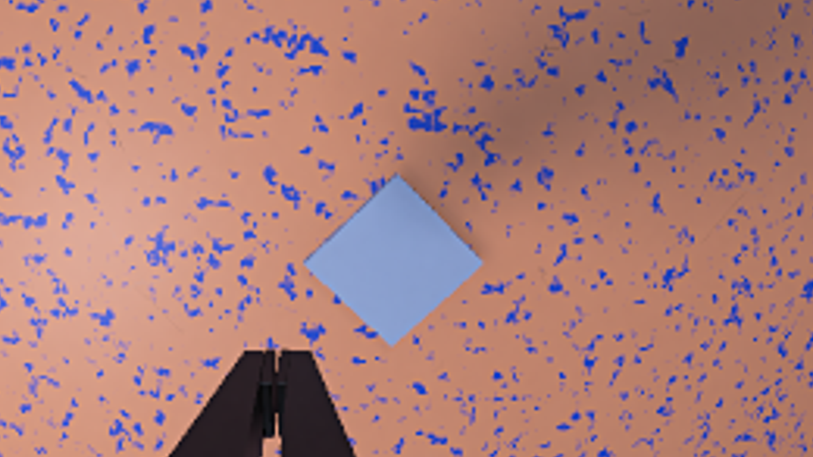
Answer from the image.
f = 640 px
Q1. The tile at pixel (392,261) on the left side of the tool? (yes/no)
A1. No

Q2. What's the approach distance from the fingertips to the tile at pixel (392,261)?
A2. That'd be 8.0 cm.

